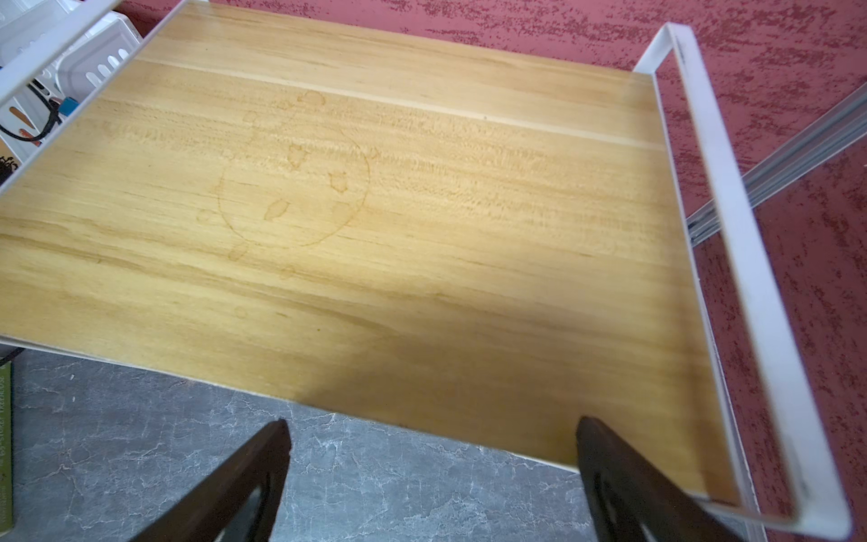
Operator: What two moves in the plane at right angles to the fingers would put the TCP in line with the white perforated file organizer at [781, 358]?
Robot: Approximately 10.3 cm right and 2.5 cm up.
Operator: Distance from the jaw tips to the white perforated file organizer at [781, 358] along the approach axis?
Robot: Around 0.6 cm to go.
